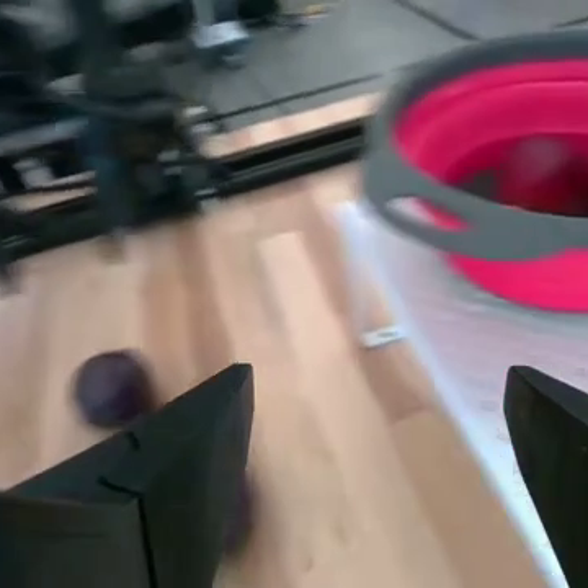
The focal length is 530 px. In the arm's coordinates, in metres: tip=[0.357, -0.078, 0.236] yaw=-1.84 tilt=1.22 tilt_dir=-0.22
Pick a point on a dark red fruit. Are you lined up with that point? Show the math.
Dark red fruit: pixel (113, 392)
Spot straight below the gripper: below the picture
Gap right in the picture: about -0.201 m
Gap up in the picture: about 0.176 m
Picture right, in the arm's axes = (cos(yaw), sin(yaw)) = (cos(-1.84), sin(-1.84)) = (-0.266, -0.964)
Picture up, in the arm's axes = (-sin(yaw), cos(yaw)) = (0.964, -0.266)
Move = gap right * picture right + gap up * picture up = -0.201 * (-0.266, -0.964) + 0.176 * (0.964, -0.266) = (0.223, 0.147) m
Target = tip + move = (0.357, -0.078) + (0.223, 0.147) = (0.580, 0.069) m
Length of the move = sqrt(0.223^2 + 0.147^2) = 0.267 m
Lined up (within 0.02 m)? 0.267 >= 0.02, so no
